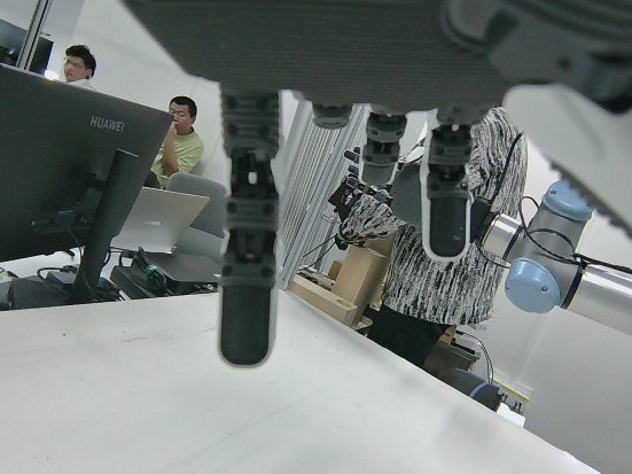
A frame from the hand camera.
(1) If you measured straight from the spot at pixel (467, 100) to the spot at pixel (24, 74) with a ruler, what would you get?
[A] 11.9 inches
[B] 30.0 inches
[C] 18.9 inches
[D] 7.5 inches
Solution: B
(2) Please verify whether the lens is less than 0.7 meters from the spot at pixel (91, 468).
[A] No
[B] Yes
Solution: B
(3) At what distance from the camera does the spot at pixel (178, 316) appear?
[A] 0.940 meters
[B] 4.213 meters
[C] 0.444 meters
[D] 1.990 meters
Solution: A
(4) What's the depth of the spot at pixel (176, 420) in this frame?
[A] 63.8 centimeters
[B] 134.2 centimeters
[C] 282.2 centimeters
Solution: A
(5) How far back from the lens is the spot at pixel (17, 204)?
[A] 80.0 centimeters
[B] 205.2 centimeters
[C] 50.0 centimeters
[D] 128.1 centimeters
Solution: A
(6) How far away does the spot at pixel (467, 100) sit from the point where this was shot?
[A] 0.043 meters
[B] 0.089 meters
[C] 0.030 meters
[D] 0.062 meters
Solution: B
